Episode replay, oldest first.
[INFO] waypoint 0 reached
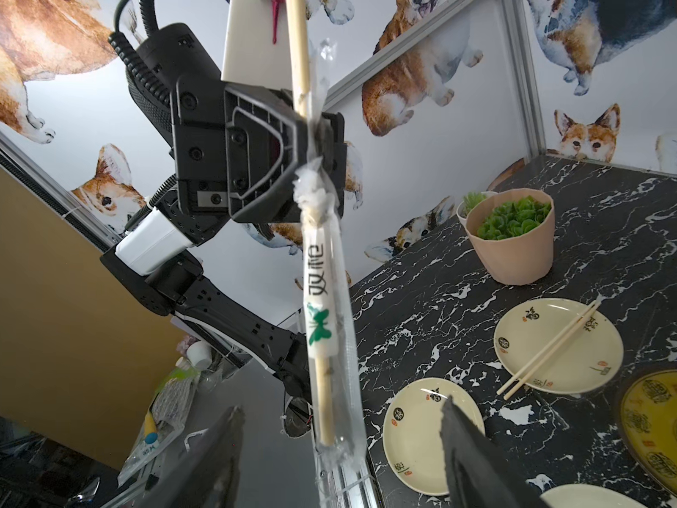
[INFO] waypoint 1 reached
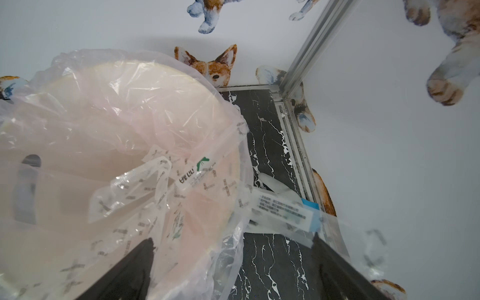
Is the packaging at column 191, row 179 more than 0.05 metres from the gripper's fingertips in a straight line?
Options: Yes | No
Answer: Yes
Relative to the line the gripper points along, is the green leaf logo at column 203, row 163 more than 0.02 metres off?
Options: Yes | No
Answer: Yes
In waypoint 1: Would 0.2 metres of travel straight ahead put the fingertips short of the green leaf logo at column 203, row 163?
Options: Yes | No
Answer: No
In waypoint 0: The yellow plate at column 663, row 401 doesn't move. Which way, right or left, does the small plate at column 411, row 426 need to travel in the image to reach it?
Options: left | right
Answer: right
